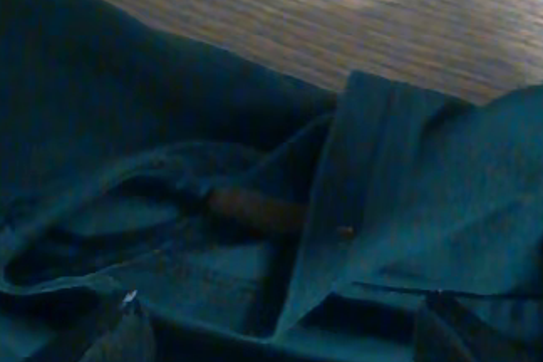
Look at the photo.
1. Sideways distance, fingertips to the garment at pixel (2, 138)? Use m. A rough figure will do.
Left: 0.08 m.
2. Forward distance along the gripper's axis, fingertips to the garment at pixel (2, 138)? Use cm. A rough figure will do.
7 cm.
